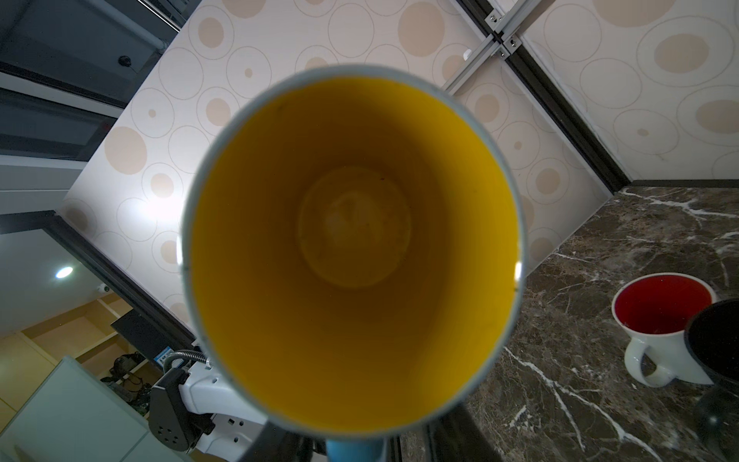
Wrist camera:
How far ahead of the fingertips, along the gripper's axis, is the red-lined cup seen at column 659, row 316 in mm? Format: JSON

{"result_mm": 179}

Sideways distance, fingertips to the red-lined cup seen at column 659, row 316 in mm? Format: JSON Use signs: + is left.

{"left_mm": -371}

